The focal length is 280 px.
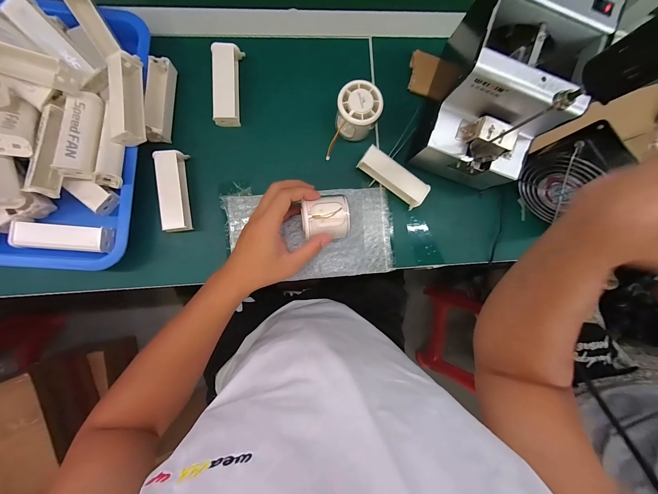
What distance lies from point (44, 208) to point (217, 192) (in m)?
0.208

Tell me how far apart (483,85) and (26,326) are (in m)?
1.523

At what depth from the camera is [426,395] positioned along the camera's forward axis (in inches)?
11.12

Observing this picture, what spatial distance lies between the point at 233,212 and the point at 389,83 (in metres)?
0.297

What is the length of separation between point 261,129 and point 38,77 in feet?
0.845

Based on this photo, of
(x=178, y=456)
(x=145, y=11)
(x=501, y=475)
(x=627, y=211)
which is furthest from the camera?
(x=145, y=11)

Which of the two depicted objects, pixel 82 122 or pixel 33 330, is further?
pixel 33 330

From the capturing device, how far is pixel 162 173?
1.183 feet

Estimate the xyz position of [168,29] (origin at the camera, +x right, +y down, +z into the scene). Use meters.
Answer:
(-0.215, -0.291, 0.372)

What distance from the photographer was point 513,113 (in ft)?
1.001

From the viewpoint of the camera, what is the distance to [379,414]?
9.53 inches

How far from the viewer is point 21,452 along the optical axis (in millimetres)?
661

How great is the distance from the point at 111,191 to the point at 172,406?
28.2cm

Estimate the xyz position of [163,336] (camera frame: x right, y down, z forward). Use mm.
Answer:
(-193, 105, 324)

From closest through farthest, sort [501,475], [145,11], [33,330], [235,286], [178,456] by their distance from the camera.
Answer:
[501,475]
[178,456]
[235,286]
[145,11]
[33,330]

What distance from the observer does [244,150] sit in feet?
1.301

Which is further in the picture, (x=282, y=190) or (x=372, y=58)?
(x=372, y=58)

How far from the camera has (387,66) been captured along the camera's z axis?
1.360 ft

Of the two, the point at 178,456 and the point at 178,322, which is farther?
the point at 178,322

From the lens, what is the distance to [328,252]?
396mm

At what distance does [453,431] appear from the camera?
0.236 meters

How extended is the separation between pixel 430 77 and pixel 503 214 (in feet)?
0.740

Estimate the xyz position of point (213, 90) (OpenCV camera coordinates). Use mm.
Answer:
(-156, -211, 373)
